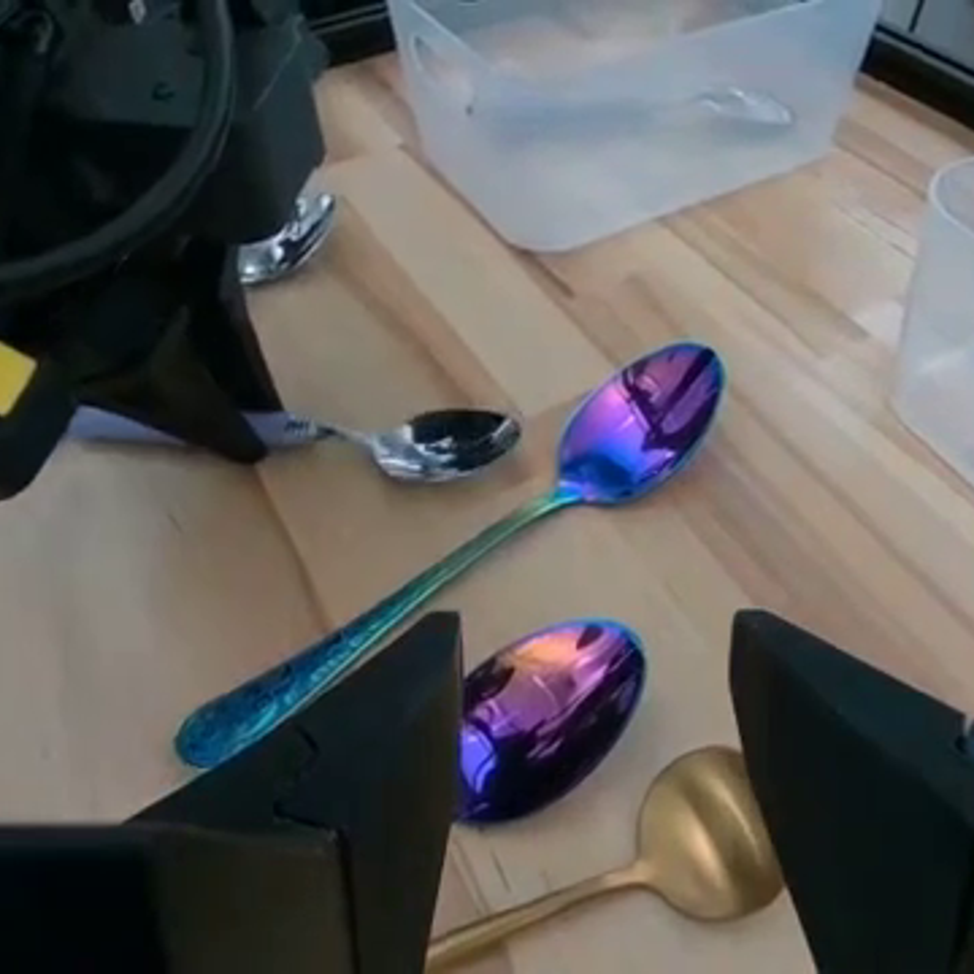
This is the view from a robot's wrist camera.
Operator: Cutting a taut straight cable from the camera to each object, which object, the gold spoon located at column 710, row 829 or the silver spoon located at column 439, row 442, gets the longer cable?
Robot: the silver spoon
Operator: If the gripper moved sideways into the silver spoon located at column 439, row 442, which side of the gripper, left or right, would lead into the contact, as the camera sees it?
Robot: left
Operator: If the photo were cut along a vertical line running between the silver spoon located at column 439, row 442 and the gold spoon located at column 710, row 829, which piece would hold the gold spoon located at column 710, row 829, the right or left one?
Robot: right
